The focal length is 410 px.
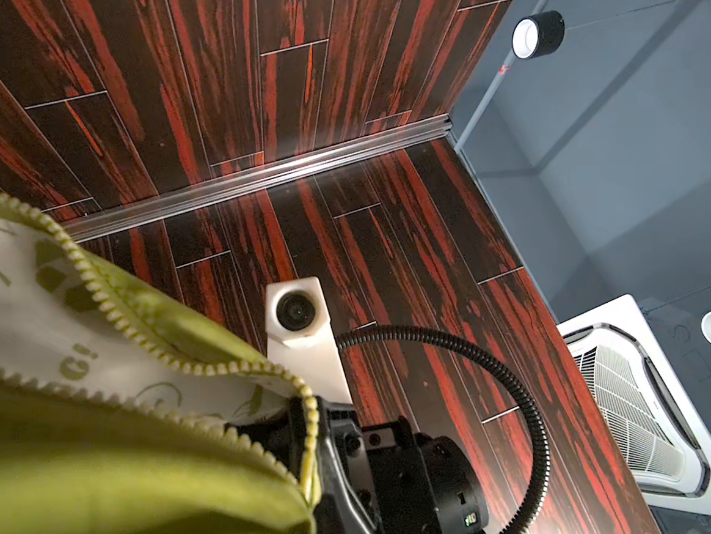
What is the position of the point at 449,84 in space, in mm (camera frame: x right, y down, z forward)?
(186, -350, 898)

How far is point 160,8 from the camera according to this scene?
490 mm

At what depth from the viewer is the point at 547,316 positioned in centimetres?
87.2

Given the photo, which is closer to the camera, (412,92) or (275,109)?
(275,109)

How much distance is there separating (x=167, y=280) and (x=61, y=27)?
0.424 meters

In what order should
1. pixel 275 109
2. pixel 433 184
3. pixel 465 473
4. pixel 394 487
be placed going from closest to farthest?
pixel 394 487, pixel 465 473, pixel 275 109, pixel 433 184

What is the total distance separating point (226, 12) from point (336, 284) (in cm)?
46.7

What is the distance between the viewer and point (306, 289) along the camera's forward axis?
22.5cm

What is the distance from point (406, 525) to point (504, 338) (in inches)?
28.18

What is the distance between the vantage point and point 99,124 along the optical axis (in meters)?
0.591

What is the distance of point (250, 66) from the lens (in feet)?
2.063

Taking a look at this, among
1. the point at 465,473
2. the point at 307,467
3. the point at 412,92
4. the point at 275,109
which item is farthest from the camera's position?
the point at 412,92

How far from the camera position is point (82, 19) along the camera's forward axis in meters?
0.457

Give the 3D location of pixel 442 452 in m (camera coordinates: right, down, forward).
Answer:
(0.051, 0.105, 0.252)

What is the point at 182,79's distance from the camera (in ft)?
1.934

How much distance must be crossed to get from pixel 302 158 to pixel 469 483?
749 mm

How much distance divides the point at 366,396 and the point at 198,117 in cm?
54.0

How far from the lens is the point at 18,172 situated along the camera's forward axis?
59.9cm

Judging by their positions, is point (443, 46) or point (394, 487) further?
point (443, 46)

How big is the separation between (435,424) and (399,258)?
306 mm

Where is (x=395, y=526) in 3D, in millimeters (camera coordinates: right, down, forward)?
(16, 102, 172)

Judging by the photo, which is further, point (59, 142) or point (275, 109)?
point (275, 109)

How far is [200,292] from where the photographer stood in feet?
2.515
